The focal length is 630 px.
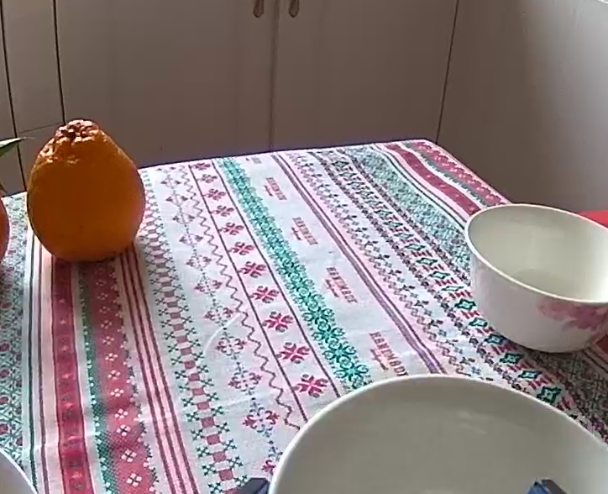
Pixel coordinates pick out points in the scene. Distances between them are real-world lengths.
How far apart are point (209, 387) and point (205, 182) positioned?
23.9cm

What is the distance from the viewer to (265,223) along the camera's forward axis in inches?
18.27

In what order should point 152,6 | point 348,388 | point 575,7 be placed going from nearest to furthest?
point 348,388 → point 575,7 → point 152,6

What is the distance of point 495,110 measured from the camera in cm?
113.8

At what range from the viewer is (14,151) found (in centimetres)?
98.6

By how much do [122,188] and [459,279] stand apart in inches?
9.09

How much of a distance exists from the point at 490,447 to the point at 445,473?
1.6 cm

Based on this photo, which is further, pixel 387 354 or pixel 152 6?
pixel 152 6

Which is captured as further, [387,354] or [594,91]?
[594,91]

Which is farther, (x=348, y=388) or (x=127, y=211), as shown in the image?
(x=127, y=211)

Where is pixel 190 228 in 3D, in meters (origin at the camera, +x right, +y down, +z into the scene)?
(-0.083, -0.014, 0.453)

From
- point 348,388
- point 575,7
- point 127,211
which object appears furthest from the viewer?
point 575,7

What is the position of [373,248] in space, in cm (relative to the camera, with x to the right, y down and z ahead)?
(4.8, 0.1, 43.5)

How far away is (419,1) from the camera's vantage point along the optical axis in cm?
113.8

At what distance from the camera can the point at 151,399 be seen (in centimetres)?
30.7

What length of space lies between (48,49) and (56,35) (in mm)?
26

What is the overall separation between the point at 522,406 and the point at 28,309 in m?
0.31

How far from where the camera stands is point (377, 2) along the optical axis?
111.1 cm

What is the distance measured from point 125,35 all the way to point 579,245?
0.84 meters

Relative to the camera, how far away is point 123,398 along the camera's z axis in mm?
306

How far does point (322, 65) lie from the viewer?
1.14m

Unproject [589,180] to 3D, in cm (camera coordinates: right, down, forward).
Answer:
(45.5, -11.9, 93.6)

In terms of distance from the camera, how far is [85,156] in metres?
0.37
